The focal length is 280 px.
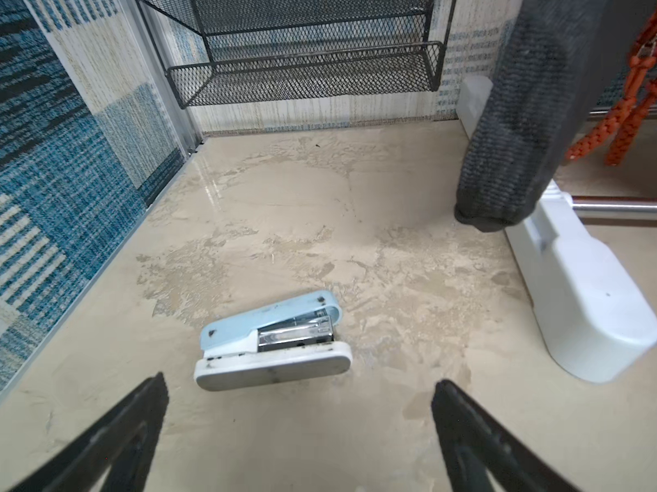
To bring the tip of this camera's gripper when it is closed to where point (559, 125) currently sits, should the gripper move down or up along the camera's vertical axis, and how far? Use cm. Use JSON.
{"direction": "up", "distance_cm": 8.5}

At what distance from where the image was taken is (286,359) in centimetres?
17.5

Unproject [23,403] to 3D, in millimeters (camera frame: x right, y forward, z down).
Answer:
(-233, 189, 113)

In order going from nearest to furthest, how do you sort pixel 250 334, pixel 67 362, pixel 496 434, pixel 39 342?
pixel 496 434 < pixel 250 334 < pixel 67 362 < pixel 39 342

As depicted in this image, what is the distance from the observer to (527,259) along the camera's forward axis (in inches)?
9.05

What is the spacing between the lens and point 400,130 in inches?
17.34

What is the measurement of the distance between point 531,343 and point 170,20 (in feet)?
1.910

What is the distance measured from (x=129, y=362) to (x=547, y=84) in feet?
0.953

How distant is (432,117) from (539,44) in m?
0.415

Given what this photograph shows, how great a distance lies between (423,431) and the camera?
172mm

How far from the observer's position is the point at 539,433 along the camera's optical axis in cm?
17.0

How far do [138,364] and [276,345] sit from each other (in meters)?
0.118

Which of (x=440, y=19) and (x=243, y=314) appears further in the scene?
(x=440, y=19)

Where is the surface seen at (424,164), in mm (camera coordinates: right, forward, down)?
(122, 371, -100)

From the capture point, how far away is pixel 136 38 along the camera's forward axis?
39.2 centimetres

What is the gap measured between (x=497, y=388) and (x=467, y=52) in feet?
1.385

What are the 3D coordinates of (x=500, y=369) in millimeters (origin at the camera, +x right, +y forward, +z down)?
(110, 194, 75)

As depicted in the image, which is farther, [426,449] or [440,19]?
[440,19]

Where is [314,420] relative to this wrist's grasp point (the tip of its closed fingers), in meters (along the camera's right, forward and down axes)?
(0.000, 0.082, 0.056)

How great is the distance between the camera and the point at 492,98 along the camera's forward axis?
104 millimetres

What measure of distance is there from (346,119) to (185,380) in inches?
17.42

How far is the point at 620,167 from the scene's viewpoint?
333 millimetres

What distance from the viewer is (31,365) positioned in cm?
20.9

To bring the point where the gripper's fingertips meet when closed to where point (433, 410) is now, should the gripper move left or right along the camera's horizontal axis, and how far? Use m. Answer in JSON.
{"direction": "right", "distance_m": 0.047}

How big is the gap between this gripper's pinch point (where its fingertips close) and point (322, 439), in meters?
0.097

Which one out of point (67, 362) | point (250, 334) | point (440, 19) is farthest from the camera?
point (440, 19)
